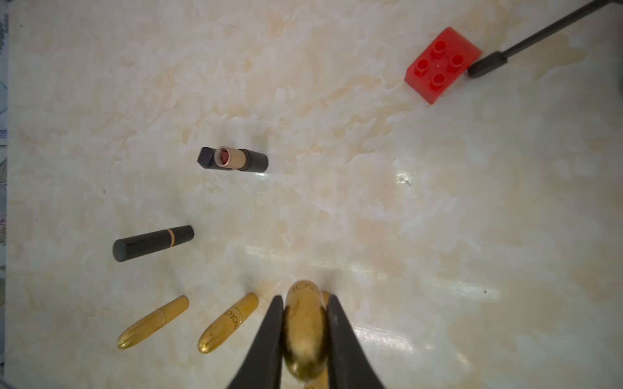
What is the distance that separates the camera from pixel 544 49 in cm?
16.4

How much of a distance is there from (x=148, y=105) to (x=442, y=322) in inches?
16.75

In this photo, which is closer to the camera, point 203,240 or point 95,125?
point 203,240

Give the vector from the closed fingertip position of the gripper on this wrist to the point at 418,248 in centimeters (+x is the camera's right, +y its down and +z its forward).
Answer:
(10.1, 0.1, 9.9)

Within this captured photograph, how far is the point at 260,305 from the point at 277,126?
19.0 centimetres

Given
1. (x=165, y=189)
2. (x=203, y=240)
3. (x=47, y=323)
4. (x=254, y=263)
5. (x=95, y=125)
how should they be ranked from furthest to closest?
(x=47, y=323) → (x=95, y=125) → (x=165, y=189) → (x=203, y=240) → (x=254, y=263)

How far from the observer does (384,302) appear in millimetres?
203

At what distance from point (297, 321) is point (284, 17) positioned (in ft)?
0.896

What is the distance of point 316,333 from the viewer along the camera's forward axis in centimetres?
7.6

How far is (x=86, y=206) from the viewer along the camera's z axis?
365 millimetres

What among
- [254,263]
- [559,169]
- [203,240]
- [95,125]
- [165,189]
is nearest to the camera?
[559,169]

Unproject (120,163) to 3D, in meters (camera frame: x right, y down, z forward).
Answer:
(-0.281, -0.033, 0.334)

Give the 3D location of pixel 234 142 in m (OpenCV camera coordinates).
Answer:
(-0.083, -0.049, 0.262)

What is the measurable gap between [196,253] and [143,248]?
7.7 centimetres

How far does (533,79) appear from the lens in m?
0.167

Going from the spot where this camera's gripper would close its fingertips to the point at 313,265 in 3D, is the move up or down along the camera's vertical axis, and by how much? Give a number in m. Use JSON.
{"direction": "down", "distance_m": 0.026}

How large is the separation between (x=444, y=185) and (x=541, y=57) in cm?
11.1

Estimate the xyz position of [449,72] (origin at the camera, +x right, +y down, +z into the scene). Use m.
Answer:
(0.112, -0.082, 0.168)

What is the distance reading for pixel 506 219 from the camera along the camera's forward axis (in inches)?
6.79

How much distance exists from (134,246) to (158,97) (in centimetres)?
20.4

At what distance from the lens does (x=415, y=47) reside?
0.641 feet

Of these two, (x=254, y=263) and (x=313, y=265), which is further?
(x=254, y=263)

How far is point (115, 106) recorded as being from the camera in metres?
0.340

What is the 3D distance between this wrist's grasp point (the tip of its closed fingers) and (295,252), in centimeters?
14.0

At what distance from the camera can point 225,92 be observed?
0.267m

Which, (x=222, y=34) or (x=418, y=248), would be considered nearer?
(x=418, y=248)

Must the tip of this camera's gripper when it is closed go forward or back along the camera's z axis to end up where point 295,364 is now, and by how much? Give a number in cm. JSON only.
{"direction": "back", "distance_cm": 2.3}
